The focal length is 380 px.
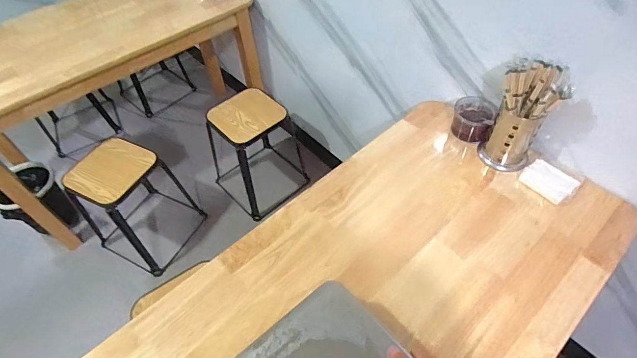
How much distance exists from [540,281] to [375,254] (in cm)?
33.2

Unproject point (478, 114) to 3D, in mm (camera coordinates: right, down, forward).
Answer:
(425, -173, 1022)

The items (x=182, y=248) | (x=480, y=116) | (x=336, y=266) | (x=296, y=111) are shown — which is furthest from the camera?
(x=296, y=111)

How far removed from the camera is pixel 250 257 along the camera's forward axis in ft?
2.768

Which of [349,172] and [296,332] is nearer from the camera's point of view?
[296,332]

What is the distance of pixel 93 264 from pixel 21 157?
0.699 metres

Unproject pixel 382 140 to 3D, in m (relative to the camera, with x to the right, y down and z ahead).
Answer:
(0.174, -0.107, 1.053)

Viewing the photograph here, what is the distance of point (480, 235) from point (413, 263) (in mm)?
170

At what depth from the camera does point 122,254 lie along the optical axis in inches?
70.18

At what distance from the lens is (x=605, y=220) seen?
2.825 feet

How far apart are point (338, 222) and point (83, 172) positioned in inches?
43.23

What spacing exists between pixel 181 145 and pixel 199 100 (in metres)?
0.393

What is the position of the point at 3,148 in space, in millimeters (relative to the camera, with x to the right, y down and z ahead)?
(-1495, -146, 1827)

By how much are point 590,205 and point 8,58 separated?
193.4 cm

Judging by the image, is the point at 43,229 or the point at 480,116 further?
the point at 43,229

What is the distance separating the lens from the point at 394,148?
3.368 feet

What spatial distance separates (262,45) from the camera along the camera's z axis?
6.126 feet

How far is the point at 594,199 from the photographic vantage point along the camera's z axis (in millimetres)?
897

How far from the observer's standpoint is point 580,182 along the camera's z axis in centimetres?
88.3

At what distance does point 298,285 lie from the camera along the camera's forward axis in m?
0.800

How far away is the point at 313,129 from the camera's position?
1.993 m

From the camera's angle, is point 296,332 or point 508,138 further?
point 508,138

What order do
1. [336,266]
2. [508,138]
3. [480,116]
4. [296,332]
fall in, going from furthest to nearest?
1. [480,116]
2. [508,138]
3. [336,266]
4. [296,332]
